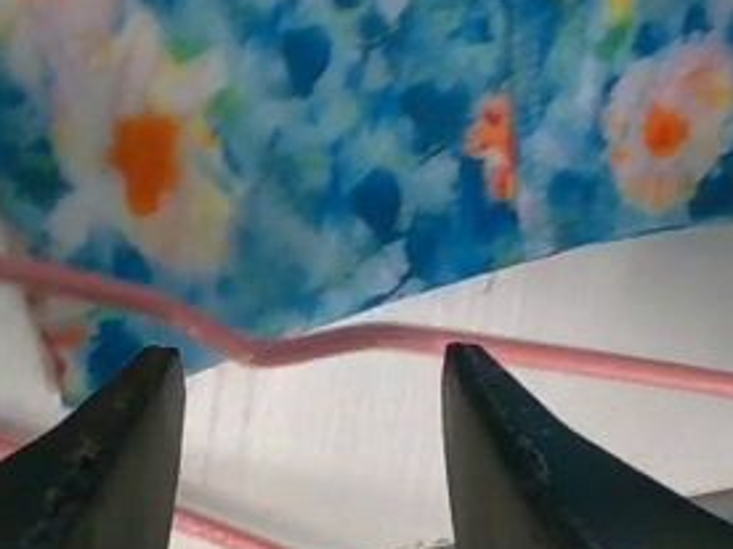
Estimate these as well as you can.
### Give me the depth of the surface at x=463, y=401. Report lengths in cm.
12.9 cm

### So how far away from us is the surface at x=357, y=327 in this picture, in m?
0.206 m

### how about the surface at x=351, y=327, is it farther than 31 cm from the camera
no

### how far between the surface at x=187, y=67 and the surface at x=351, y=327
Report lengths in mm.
63 mm

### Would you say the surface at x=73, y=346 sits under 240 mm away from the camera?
yes

